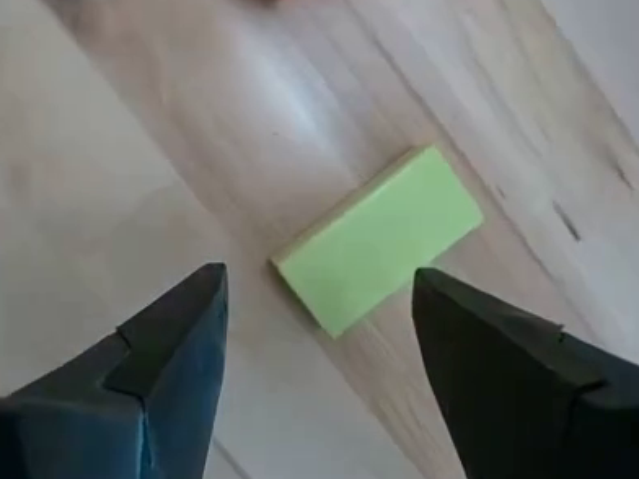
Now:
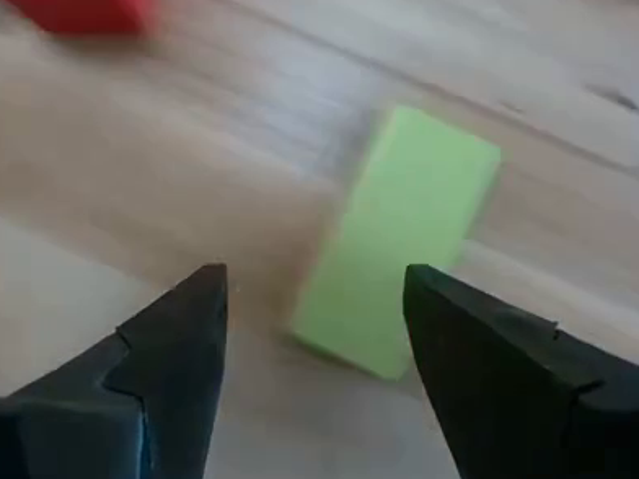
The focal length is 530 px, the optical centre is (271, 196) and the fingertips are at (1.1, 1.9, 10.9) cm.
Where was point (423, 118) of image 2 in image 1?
[445, 169]
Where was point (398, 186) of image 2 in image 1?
[398, 207]
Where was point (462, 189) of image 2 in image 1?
[443, 233]
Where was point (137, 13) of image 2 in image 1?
out of view
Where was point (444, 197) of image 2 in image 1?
[428, 232]
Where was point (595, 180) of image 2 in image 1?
[528, 274]
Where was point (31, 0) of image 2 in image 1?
out of view
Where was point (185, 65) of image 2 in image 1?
[293, 31]
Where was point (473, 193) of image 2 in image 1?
[449, 240]
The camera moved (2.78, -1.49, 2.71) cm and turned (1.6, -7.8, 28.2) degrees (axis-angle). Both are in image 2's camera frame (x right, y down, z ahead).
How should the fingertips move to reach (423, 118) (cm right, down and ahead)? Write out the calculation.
Same point in image 1: (445, 169)
Lens distortion: small
Without the rotation = (445, 169) rotated by (-1.6, 7.8, -28.2) degrees = (493, 81)
Parallax in x = 493 - 423 = 70 px
Pixels from centre = 493 - 271 = 222 px
Depth = (focal length · move right - pixels from centre · move ahead) / parallax = (530 · 2.78 - 222 · 2.71) / 70 = (1473.4 - 601.62) / 70 = 871.78 / 70 = 12.5 cm
Right of the camera = (x - centre x) · depth / focal length = (423 - 271) · 12.5 / 530 = 3.6 cm
Down from the camera = (y - centre y) · depth / focal length = (118 - 196) · 12.5 / 530 = -1.8 cm
From the fingertips = (right, down, depth) - fingertips = (3.6, -1.8, 12.5) - (1.1, 1.9, 10.9) = (2.5, -3.7, 1.6) cm
Would closing now pinch that exact spot? no
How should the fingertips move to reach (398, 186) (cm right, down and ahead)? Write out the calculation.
Same point in image 1: (398, 207)
Lens distortion: small
Without the rotation = (398, 207) rotated by (-1.6, 7.8, -28.2) degrees = (467, 140)
Parallax in x = 467 - 398 = 69 px
Pixels from centre = 467 - 271 = 196 px
Depth = (focal length · move right - pixels from centre · move ahead) / parallax = (530 · 2.78 - 196 · 2.71) / 69 = (1473.4 - 531.16) / 69 = 942.24 / 69 = 13.7 cm
Right of the camera = (x - centre x) · depth / focal length = (398 - 271) · 13.7 / 530 = 3.3 cm
Down from the camera = (y - centre y) · depth / focal length = (186 - 196) · 13.7 / 530 = -0.3 cm
From the fingertips = (right, down, depth) - fingertips = (3.3, -0.3, 13.7) - (1.1, 1.9, 10.9) = (2.2, -2.2, 2.8) cm
Would closing now pinch that exact spot? no
